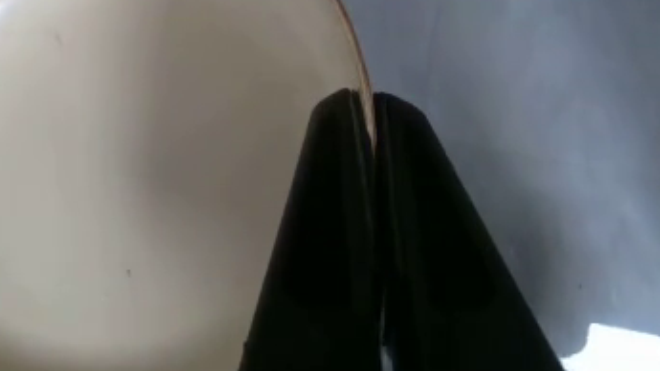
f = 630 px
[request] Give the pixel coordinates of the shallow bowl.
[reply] [73, 150]
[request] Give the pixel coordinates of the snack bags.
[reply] Not in frame
